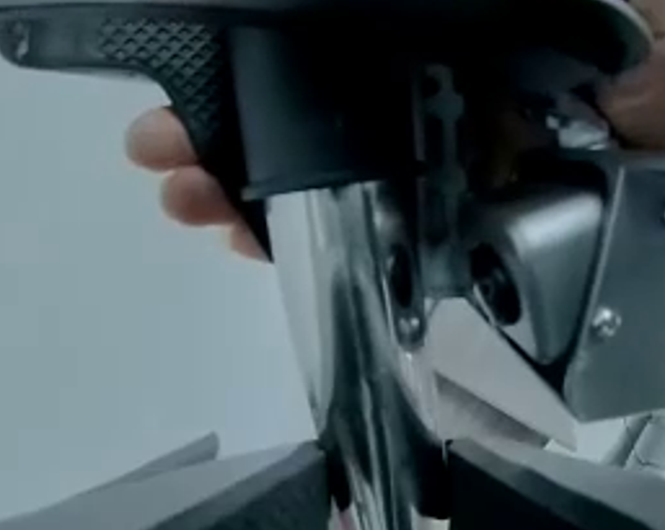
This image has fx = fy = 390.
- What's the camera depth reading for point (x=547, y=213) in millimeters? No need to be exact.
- It's roughly 71 mm from the lens.
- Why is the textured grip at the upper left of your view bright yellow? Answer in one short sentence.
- The textured grip at the upper left is black, not bright yellow.
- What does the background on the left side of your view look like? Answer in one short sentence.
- It is a plain, pale blue-grey surface.
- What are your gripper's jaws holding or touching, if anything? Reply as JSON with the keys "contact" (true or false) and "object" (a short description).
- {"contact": true, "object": "shiny silver metal part"}
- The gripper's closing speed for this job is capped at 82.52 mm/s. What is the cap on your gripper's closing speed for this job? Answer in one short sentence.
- My gripper's closing speed is capped at 82.52 mm/s.
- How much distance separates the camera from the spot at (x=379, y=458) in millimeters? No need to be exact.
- The depth is 68 mm.
